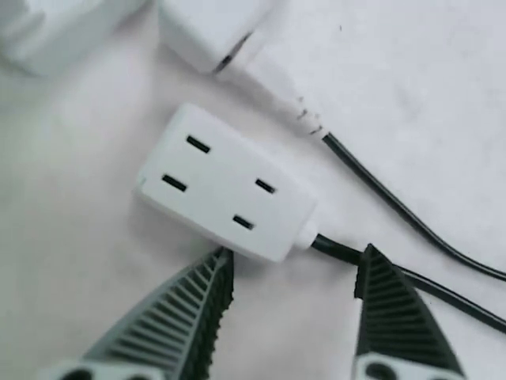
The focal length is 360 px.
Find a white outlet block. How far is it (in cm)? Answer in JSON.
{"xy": [225, 194], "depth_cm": 9.7}
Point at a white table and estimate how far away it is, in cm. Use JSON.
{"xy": [427, 71], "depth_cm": 12.2}
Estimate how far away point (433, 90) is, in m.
0.123
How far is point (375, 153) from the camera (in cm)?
12.2
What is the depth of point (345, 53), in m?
0.119
